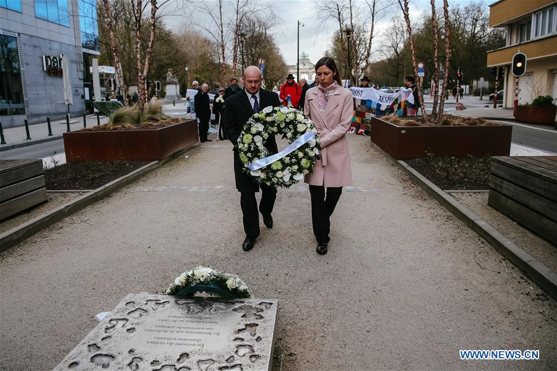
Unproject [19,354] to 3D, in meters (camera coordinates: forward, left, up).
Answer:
(3.48, 1.91, -1.25)

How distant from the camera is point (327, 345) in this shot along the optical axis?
137 inches

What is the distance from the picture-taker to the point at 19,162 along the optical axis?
7.06 meters

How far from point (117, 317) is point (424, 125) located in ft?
31.2

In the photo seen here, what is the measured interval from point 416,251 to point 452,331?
6.03 feet

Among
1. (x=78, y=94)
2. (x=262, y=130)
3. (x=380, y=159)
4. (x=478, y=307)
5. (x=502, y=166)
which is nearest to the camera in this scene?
(x=478, y=307)

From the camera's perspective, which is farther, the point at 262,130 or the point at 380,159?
the point at 380,159

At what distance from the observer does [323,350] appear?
342cm

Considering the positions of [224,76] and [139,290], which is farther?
[224,76]

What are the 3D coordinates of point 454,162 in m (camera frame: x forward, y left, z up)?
(9.57, -3.56, 0.47)

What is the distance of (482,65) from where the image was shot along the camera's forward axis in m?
64.3

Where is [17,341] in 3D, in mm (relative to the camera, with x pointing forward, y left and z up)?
(3678, 2034, -1211)

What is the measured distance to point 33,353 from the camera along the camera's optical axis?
348 centimetres

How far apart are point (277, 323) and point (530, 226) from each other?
144 inches

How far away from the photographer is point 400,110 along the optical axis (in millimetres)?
16875

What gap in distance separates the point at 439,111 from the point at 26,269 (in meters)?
10.8

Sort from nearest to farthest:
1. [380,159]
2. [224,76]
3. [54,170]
1. [54,170]
2. [380,159]
3. [224,76]

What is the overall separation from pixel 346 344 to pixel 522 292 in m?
1.90

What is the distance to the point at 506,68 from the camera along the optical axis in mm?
37094

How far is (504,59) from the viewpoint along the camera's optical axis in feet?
119

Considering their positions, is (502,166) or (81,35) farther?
(81,35)

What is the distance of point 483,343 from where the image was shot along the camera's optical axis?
3.46m

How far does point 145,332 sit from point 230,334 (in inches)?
22.7
